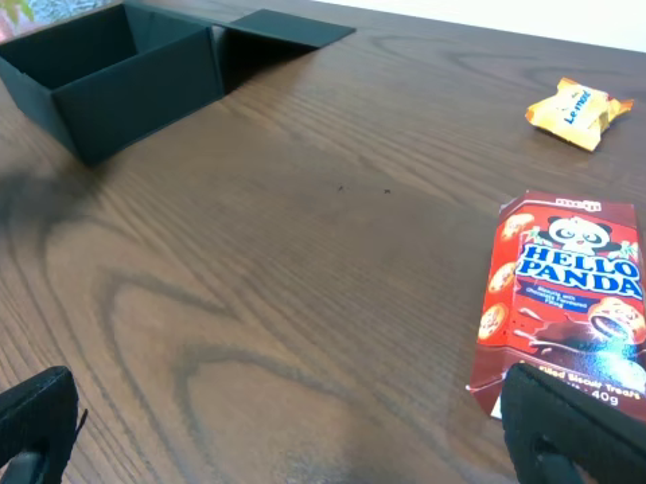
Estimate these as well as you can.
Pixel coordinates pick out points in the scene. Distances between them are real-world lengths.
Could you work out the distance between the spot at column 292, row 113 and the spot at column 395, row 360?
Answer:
30.1cm
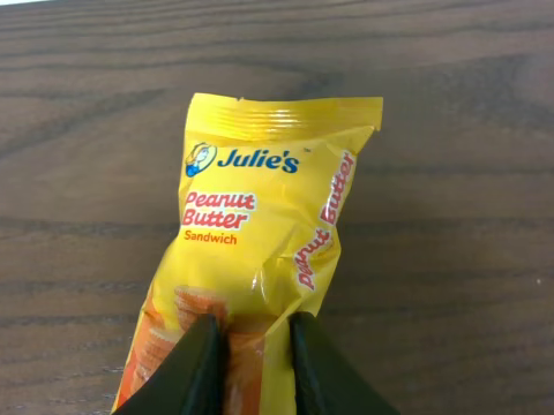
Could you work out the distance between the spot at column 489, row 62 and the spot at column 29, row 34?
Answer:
20.5cm
